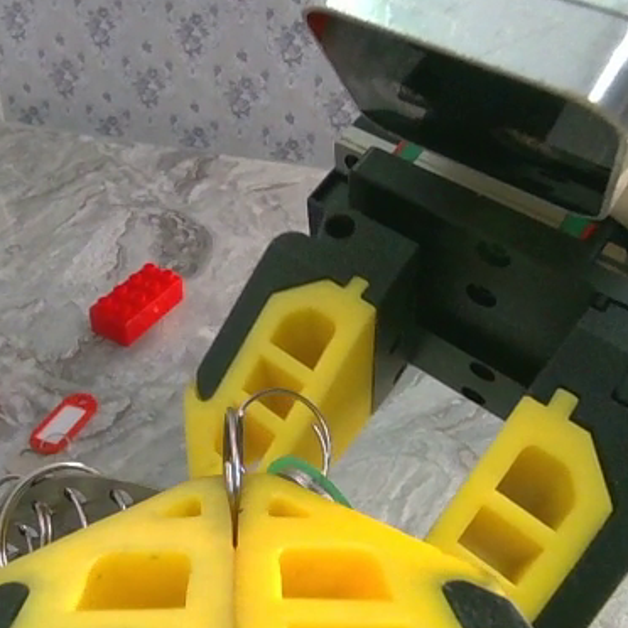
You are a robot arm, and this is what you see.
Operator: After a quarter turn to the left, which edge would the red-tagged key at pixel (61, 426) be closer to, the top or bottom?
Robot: bottom
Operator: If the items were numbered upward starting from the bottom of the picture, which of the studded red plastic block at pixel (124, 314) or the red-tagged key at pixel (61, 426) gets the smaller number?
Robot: the red-tagged key
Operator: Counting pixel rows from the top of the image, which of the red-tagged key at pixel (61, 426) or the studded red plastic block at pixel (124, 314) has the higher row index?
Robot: the red-tagged key
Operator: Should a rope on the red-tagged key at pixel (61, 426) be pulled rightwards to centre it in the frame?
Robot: yes
